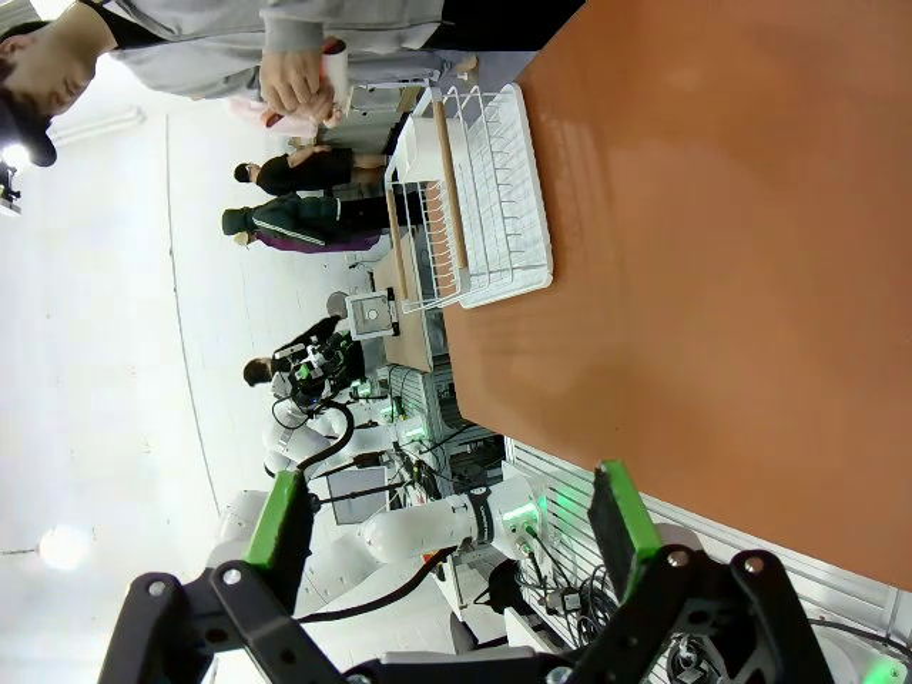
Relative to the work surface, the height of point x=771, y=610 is 29 centimetres.
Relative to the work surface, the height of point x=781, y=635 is 29 centimetres.
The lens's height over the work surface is 36 centimetres.
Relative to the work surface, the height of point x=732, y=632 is 29 centimetres.
